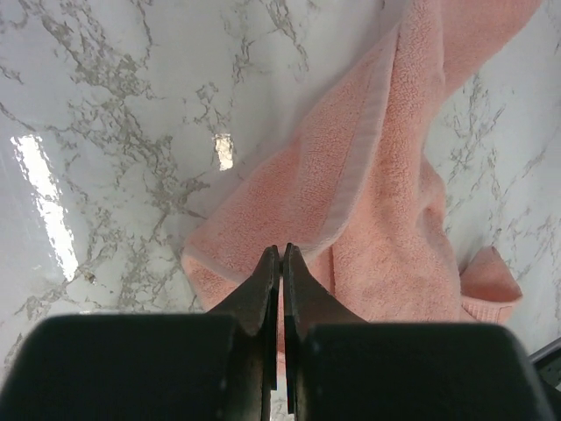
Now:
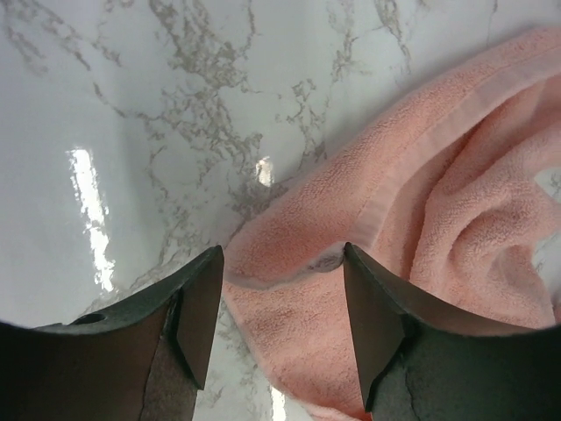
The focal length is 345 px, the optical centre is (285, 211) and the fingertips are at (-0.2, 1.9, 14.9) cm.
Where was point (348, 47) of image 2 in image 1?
[245, 51]
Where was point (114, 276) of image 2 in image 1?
[45, 275]
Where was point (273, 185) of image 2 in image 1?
[188, 180]
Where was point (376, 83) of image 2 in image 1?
[277, 81]
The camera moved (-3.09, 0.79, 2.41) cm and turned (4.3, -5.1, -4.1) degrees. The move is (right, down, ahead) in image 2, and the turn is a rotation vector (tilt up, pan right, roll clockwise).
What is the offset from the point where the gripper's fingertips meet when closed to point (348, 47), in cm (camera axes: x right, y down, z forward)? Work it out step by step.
Match in image 1: (245, 51)
Lens distortion: small
With the camera's turn undone = (245, 51) rotated by (-4.3, 5.1, 4.1) degrees = (287, 81)
Disparity in x = 287 - 348 = -61 px
Pixels from centre = 287 - 285 = 2 px
Depth = (focal length · move right - pixels from centre · move ahead) / disparity = (345 · (-3.09) - 2 · 2.41) / (-61) = (-1066.05 - 4.82) / (-61) = -1070.87 / (-61) = 17.6 cm
Right of the camera = (x - centre x) · depth / focal length = (348 - 285) · 17.6 / 345 = 3.2 cm
Down from the camera = (y - centre y) · depth / focal length = (47 - 211) · 17.6 / 345 = -8.4 cm
From the fingertips = (right, down, depth) - fingertips = (3.2, -8.4, 17.6) - (-0.2, 1.9, 14.9) = (3.4, -10.3, 2.7) cm
Between the fingers? no
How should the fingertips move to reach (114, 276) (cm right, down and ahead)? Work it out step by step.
Match in image 1: (45, 275)
Lens distortion: small
With the camera's turn undone = (45, 275) rotated by (-4.3, 5.1, 4.1) degrees = (80, 282)
Disparity in x = 80 - 114 = -34 px
Pixels from centre = 80 - 285 = -205 px
Depth = (focal length · move right - pixels from centre · move ahead) / disparity = (345 · (-3.09) - (-205) · 2.41) / (-34) = (-1066.05 - (-494.05)) / (-34) = -572 / (-34) = 16.8 cm
Right of the camera = (x - centre x) · depth / focal length = (114 - 285) · 16.8 / 345 = -8.3 cm
Down from the camera = (y - centre y) · depth / focal length = (276 - 211) · 16.8 / 345 = 3.2 cm
From the fingertips = (right, down, depth) - fingertips = (-8.3, 3.2, 16.8) - (-0.2, 1.9, 14.9) = (-8.1, 1.3, 1.9) cm
Between the fingers? no
